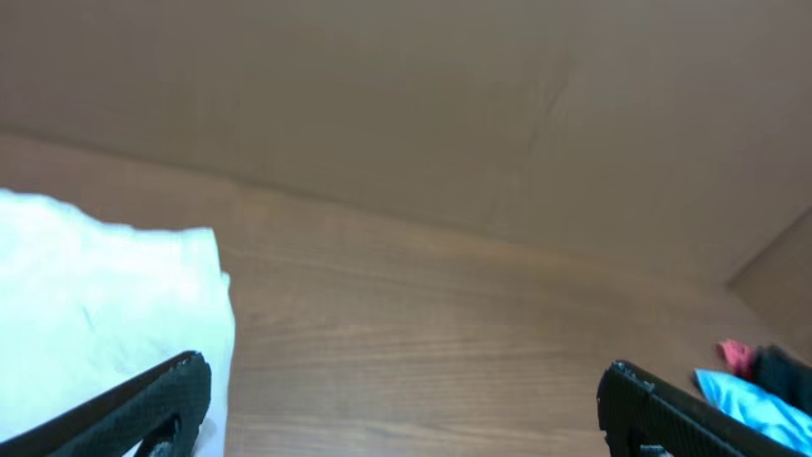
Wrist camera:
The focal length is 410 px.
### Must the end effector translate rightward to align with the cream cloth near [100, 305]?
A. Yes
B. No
B

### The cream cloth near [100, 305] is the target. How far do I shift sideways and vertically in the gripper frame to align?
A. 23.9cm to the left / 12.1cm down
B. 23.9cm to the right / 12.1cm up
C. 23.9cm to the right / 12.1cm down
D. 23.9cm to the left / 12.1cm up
A

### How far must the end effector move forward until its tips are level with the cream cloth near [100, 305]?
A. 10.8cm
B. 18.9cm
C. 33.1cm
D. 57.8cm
B

